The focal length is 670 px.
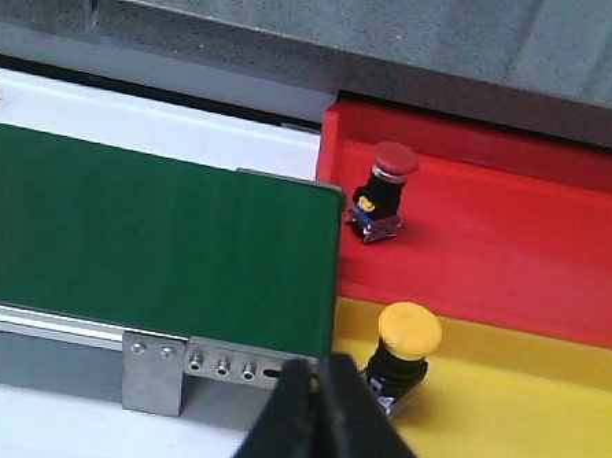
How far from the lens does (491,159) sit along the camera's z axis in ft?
2.103

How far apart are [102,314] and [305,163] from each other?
296 millimetres

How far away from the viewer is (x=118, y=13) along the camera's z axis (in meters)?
0.581

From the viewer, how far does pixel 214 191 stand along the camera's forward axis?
0.447 m

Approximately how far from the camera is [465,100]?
1.968ft

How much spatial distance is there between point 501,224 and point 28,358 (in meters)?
0.390

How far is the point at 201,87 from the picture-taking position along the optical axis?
0.634 m

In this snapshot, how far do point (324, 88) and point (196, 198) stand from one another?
0.721 feet

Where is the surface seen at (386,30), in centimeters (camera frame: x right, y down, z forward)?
(7.4, -18.4, 62.5)

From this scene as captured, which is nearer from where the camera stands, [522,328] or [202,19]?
[522,328]

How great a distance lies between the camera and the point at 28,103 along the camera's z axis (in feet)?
1.981

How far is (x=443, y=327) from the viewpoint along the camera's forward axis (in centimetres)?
45.4

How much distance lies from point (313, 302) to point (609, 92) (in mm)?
389

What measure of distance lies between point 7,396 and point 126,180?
0.146 meters

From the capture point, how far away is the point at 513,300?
51.8 centimetres

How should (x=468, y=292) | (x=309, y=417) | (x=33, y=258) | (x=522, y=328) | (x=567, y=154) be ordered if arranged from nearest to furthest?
(x=309, y=417)
(x=33, y=258)
(x=522, y=328)
(x=468, y=292)
(x=567, y=154)

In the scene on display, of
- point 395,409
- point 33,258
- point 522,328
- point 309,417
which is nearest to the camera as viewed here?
point 309,417

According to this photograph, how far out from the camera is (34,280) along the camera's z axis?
36.7cm

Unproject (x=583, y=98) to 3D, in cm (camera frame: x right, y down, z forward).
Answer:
(24.5, -11.5, 59.4)

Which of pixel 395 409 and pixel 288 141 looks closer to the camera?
pixel 395 409

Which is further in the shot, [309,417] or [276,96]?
[276,96]

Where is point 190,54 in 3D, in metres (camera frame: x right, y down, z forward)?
(-0.102, -0.155, 0.599)

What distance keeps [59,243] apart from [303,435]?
33.4 centimetres
